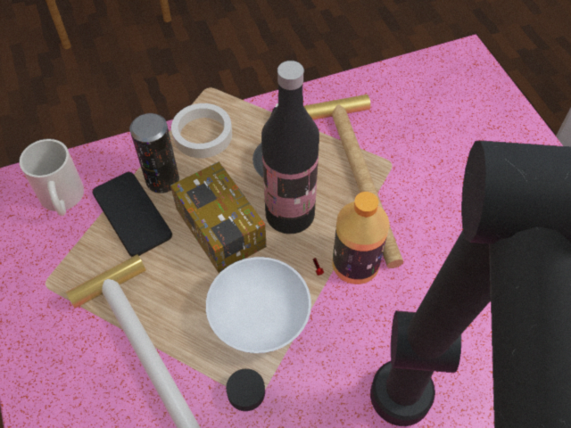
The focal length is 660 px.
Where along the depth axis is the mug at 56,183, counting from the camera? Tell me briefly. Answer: It's roughly 0.969 metres from the lens.
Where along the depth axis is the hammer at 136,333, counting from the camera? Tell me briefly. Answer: It's roughly 0.884 metres from the lens.
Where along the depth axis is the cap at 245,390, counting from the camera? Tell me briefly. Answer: It's roughly 0.847 metres from the lens.
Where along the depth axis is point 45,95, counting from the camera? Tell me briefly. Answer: It's roughly 2.289 metres from the lens.
